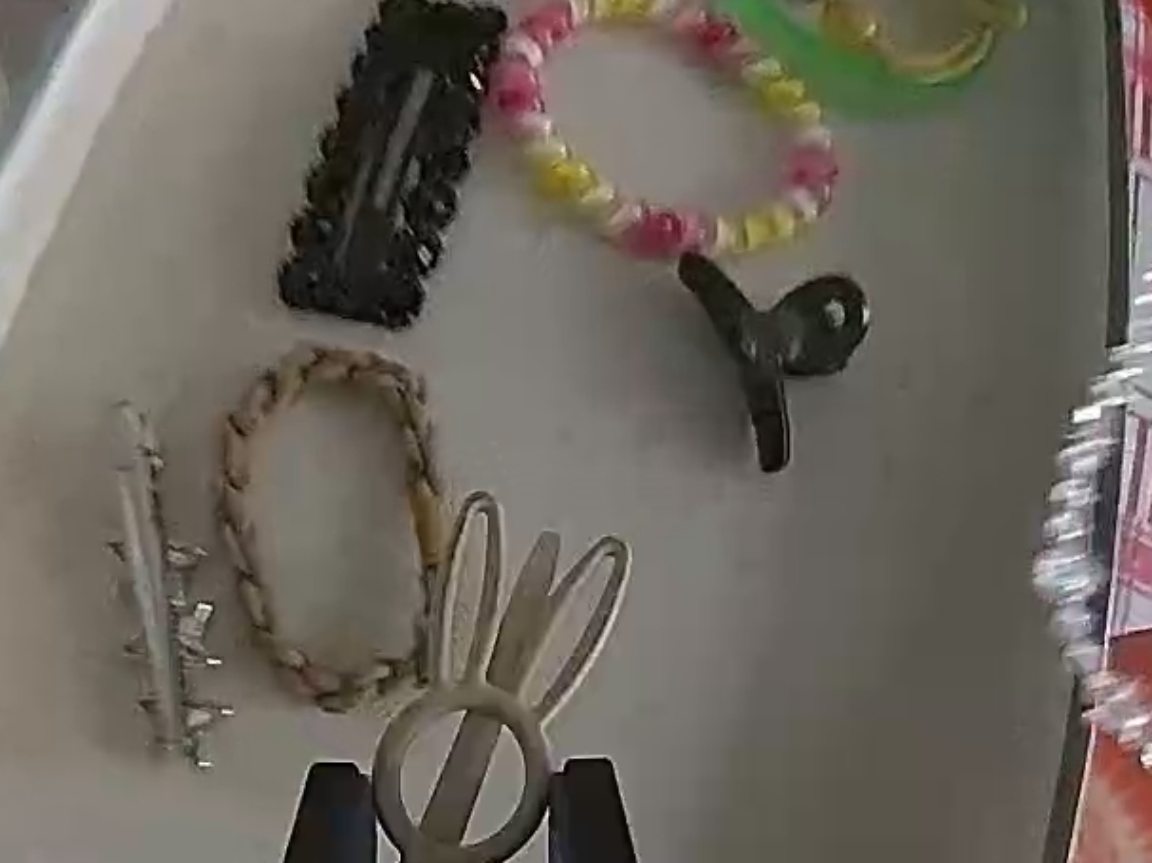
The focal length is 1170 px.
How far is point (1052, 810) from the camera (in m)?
0.18
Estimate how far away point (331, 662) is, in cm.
19.8
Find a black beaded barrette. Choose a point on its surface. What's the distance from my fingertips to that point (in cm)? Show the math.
Where the fingertips would meet: pixel (463, 800), depth ≈ 13.1 cm
Black beaded barrette: pixel (382, 188), depth ≈ 21.4 cm
Forward = object depth − fingertip depth = 21.4 − 13.1 = 8.3 cm
Right of the fingertips ≈ -1.5 cm
Down from the fingertips ≈ -9.2 cm
Straight-line distance = √(forward² + right² + down²) = √(8.3² + (-1.5)² + (-9.2)²) = 12.5 cm
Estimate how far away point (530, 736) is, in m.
0.13
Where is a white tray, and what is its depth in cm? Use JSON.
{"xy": [826, 702], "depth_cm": 20.4}
